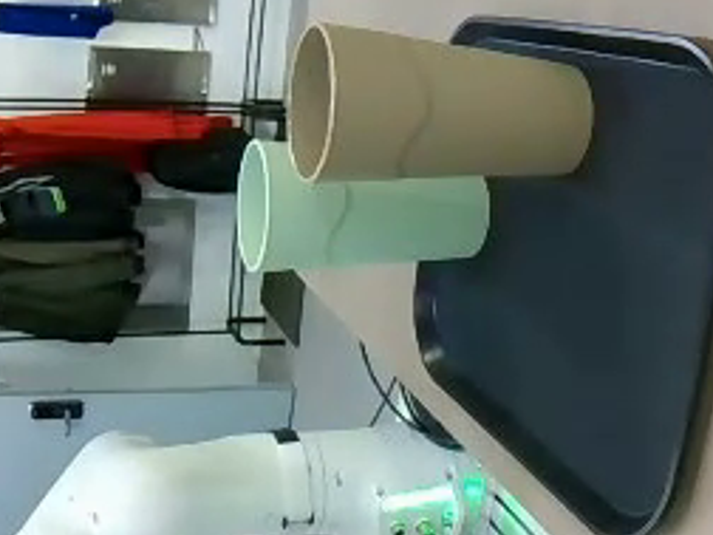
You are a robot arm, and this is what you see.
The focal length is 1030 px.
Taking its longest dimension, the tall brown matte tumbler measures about 17.0 centimetres.
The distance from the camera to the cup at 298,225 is 63.2 centimetres.
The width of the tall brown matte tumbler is 6.8 centimetres.
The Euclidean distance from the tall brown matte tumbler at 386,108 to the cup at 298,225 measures 14.2 centimetres.
